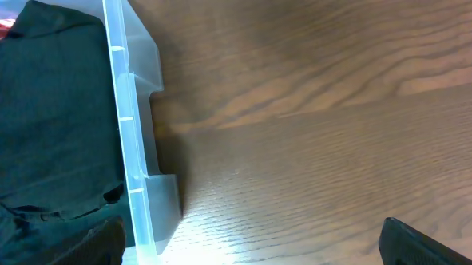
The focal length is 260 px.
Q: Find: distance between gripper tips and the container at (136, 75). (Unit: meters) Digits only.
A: 0.166
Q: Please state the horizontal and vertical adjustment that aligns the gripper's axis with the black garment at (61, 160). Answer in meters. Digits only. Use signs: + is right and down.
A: -0.176, 0.042
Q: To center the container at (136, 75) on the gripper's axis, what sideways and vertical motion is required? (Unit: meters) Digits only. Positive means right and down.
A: -0.092, -0.035
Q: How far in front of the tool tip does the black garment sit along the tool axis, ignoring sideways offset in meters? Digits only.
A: 0.135
